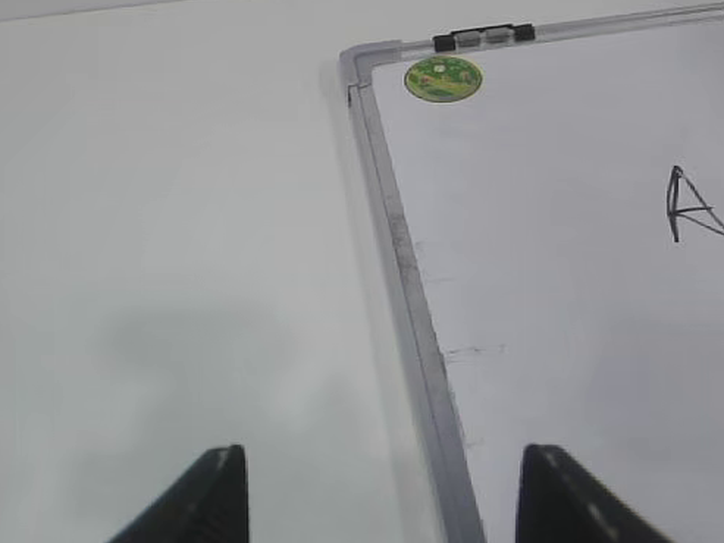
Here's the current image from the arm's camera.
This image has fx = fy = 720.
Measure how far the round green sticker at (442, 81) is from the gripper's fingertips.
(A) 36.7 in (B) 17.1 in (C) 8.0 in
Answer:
B
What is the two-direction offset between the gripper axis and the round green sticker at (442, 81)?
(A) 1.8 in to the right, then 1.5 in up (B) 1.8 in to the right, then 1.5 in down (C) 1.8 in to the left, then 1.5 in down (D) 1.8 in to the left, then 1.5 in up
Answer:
A
